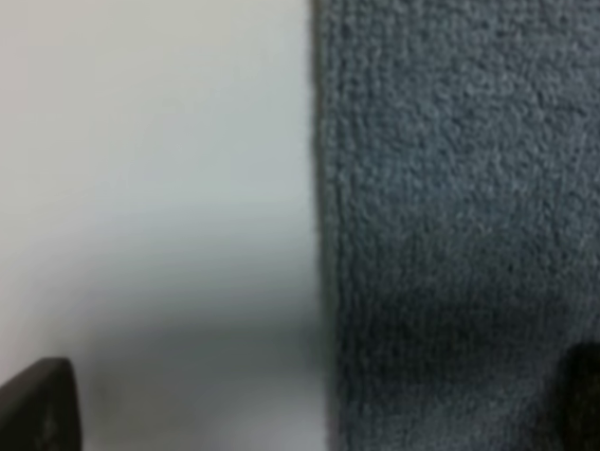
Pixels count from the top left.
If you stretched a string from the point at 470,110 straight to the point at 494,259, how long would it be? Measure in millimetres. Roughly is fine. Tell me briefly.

Close to 26 millimetres.

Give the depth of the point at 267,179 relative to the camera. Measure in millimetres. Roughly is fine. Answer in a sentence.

That's 104 millimetres.

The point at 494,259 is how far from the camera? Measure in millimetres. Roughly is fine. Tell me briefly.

Roughly 107 millimetres.

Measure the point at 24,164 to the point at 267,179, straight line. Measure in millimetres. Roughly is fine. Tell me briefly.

Looks like 38 millimetres.

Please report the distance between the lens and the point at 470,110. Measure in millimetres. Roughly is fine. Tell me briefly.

98 millimetres.

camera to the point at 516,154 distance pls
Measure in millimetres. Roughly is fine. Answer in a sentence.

The depth is 101 millimetres.

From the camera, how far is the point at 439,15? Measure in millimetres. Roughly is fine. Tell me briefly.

Maybe 93 millimetres.

